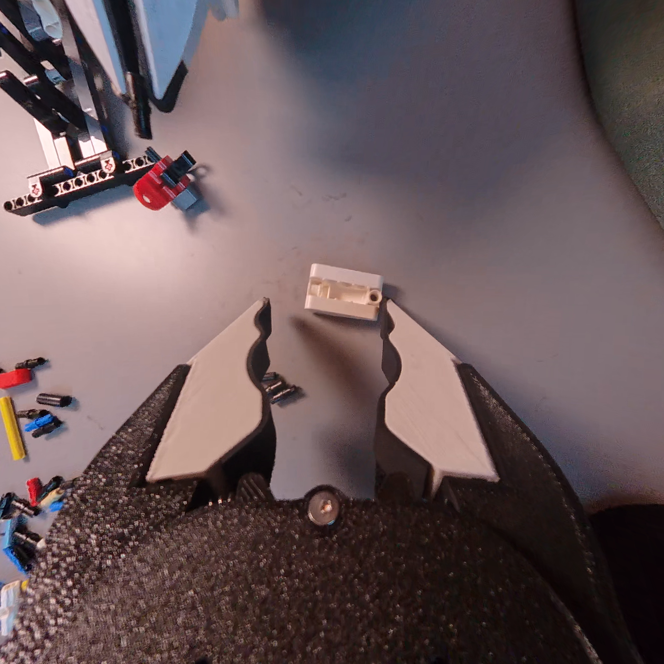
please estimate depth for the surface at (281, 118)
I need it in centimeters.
Roughly 17.1 cm.
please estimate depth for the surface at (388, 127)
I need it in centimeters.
Roughly 16.4 cm.
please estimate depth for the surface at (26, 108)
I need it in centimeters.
Roughly 15.8 cm.
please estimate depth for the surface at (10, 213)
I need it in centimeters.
Roughly 18.5 cm.
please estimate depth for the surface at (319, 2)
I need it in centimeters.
Roughly 17.4 cm.
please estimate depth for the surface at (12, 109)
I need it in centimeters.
Roughly 19.0 cm.
